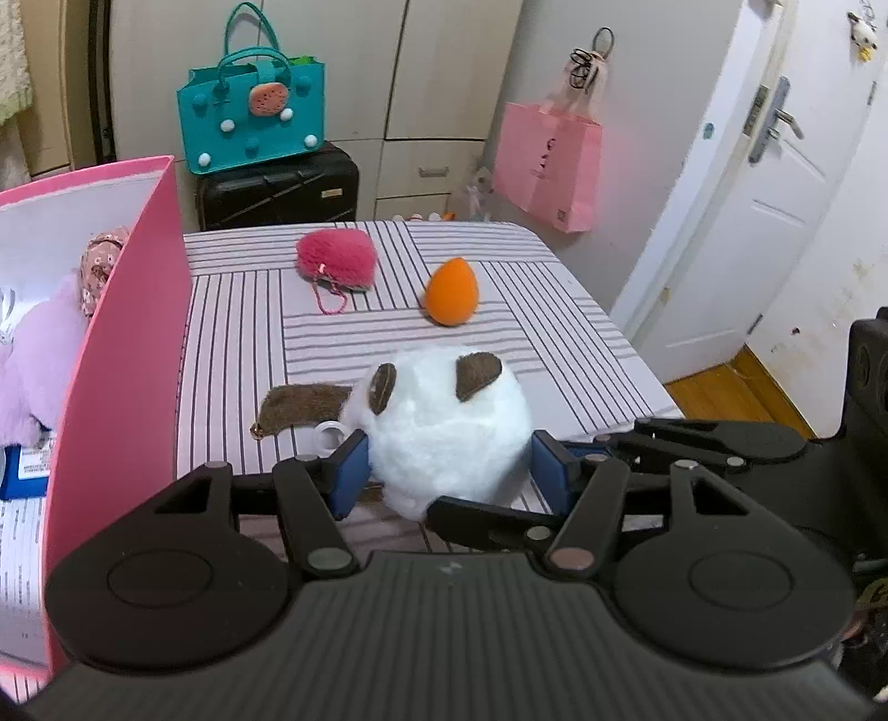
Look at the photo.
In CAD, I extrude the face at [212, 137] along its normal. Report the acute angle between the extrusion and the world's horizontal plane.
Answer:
3 degrees
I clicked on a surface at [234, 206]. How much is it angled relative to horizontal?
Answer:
86 degrees
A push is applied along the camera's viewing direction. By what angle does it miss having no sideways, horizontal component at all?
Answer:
45 degrees
